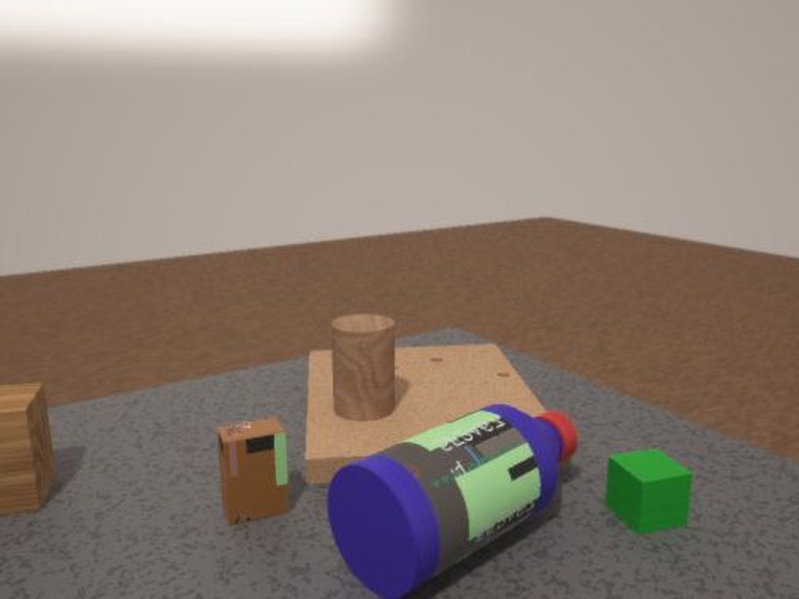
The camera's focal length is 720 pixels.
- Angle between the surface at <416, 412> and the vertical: 90 deg
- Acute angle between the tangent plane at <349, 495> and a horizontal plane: 90 deg
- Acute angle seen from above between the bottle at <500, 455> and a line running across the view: 43 deg
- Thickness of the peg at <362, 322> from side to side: 1.7 in
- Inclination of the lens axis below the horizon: 15 deg
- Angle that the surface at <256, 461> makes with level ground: 90 deg
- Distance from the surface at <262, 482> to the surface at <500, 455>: 5.3 in
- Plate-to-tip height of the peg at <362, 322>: 2.5 in
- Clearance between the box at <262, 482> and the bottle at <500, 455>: 2.1 in
